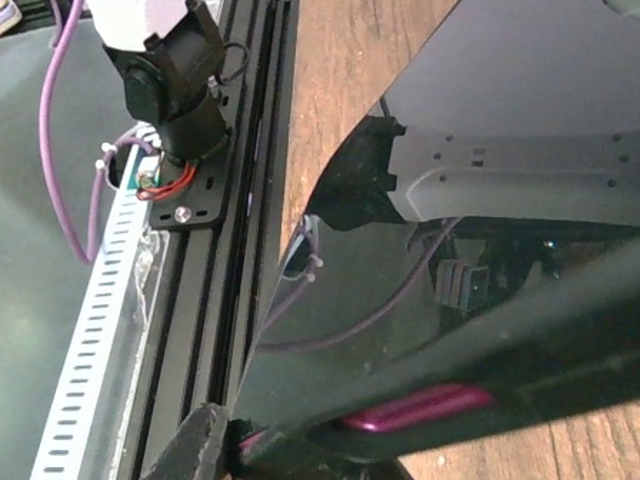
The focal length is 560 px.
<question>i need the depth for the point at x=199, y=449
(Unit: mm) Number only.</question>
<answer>78</answer>
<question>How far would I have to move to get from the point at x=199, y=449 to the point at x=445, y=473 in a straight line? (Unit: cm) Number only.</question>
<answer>29.9</answer>
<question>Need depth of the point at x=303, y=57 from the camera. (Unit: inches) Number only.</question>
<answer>23.6</answer>
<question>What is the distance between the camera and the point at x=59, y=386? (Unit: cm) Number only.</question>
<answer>42.2</answer>
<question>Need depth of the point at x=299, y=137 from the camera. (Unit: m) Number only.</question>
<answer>0.529</answer>
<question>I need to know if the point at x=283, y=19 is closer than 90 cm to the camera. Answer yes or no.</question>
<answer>Yes</answer>
